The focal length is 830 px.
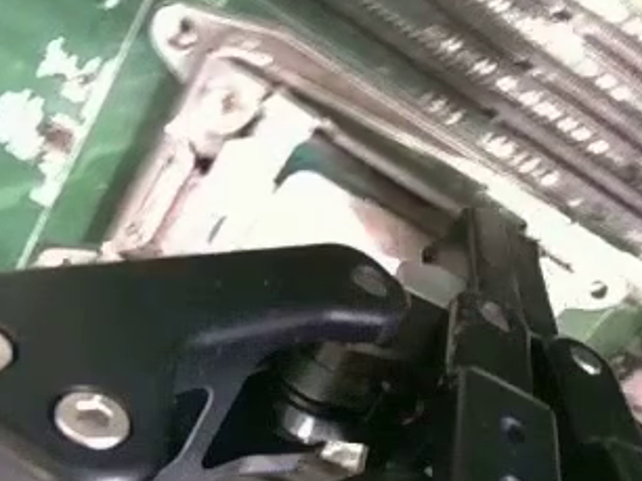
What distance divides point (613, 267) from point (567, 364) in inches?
2.21

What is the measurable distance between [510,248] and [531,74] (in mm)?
31

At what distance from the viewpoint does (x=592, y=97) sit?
14.8 cm

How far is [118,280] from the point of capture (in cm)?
9.2

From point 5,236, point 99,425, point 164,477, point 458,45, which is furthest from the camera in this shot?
point 5,236

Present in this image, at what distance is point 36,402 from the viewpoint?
0.238 ft

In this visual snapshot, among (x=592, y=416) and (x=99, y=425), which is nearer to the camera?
(x=99, y=425)

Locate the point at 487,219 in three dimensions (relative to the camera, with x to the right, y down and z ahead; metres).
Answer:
(0.031, -0.004, 0.151)

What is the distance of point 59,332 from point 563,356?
71 mm

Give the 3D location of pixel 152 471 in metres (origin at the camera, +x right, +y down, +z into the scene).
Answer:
(-0.014, 0.020, 0.072)

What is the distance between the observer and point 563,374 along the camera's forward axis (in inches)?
4.47

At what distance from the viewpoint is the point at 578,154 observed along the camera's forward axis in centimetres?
15.4

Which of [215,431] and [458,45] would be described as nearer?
[215,431]

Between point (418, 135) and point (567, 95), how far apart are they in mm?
28

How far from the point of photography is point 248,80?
0.151 metres

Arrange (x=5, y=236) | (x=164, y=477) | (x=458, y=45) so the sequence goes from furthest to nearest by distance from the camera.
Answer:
1. (x=5, y=236)
2. (x=458, y=45)
3. (x=164, y=477)

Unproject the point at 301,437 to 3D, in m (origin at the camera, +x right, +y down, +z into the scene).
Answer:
(-0.003, 0.026, 0.111)

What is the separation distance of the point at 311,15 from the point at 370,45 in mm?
11

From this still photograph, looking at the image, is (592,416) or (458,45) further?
(458,45)

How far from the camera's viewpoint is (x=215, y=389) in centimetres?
10.0

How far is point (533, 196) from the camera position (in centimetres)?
15.9

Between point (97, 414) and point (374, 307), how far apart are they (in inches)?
1.72

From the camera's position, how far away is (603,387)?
0.114 m
